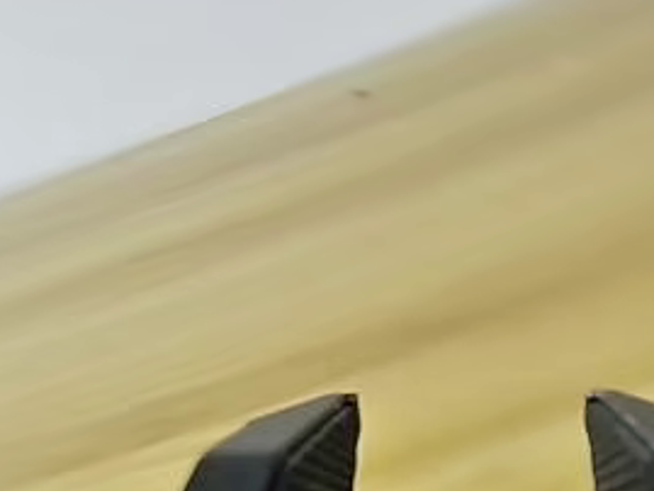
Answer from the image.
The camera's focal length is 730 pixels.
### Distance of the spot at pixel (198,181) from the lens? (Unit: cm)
The camera is 53.7 cm from the spot at pixel (198,181).

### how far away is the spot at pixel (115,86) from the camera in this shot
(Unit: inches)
Somewhere near 23.9 in.

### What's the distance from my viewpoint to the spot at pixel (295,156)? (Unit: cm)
The depth is 50.5 cm.

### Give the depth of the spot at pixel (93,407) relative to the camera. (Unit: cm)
32.5 cm from the camera.

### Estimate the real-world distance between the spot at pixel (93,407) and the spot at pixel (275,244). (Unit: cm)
Just about 12.5 cm.

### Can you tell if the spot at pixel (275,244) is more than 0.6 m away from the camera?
no

